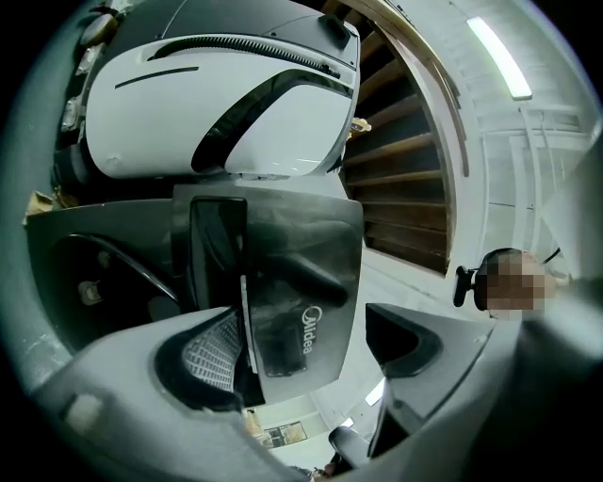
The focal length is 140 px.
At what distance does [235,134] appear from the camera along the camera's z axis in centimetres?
29.7

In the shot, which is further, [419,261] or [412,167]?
[419,261]

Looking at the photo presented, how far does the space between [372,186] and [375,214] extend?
36.0 centimetres

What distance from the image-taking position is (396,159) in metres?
1.049

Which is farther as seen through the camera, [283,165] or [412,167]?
[412,167]

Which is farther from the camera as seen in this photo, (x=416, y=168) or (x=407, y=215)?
(x=407, y=215)

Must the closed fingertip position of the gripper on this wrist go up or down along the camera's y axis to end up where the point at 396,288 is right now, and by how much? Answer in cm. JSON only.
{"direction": "down", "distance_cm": 67.0}

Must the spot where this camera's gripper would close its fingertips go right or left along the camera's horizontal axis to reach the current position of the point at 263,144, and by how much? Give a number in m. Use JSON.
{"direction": "left", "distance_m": 0.116}

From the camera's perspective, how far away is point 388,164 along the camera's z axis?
44.63 inches

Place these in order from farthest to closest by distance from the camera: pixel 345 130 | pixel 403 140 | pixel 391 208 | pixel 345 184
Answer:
1. pixel 345 184
2. pixel 391 208
3. pixel 403 140
4. pixel 345 130

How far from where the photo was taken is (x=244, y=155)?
1.177 ft

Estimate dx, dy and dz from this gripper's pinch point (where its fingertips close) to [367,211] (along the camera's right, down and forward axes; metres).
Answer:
(0.881, -0.422, 1.715)

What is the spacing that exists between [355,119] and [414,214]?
3.718 ft

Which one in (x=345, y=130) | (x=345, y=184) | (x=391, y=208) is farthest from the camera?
(x=345, y=184)

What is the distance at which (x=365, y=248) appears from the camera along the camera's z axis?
2109 millimetres

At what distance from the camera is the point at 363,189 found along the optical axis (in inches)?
66.00

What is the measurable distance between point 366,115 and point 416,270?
162.4 cm

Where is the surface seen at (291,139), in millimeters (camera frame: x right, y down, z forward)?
(-32, -281, 357)

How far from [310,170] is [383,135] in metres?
1.065

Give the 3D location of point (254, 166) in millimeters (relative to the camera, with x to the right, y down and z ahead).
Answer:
(-156, -236, 422)

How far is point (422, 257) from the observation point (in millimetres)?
1366

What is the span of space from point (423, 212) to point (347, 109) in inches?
50.67

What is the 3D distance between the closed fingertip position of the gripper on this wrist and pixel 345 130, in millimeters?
492

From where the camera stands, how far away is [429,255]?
1286 millimetres

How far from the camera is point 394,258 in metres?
1.649

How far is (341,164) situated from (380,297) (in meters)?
2.187

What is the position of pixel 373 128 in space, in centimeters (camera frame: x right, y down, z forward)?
(64.9, -101.0, 103.4)
